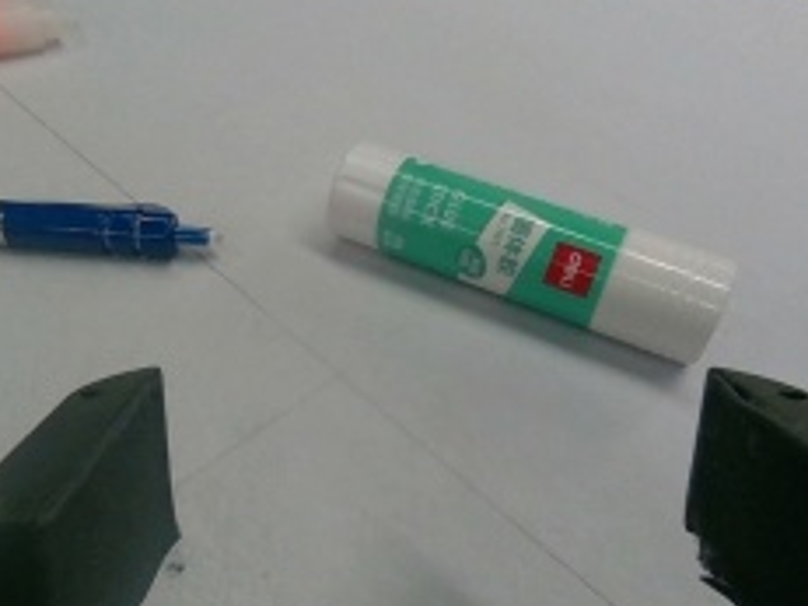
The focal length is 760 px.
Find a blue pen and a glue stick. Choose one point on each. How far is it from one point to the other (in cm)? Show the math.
Blue pen: pixel (134, 229), depth ≈ 19.4 cm
Glue stick: pixel (606, 278), depth ≈ 17.2 cm
Gap in the image plane ≈ 11.4 cm
Depth gap = 19.4 - 17.2 = 2.2 cm
Straight-line distance = √(gap in the image plane² + depth gap²) = √(11.4² + 2.2²) = 11.6 cm
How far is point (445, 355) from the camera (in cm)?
18.3
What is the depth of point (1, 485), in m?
0.072
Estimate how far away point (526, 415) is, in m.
0.173
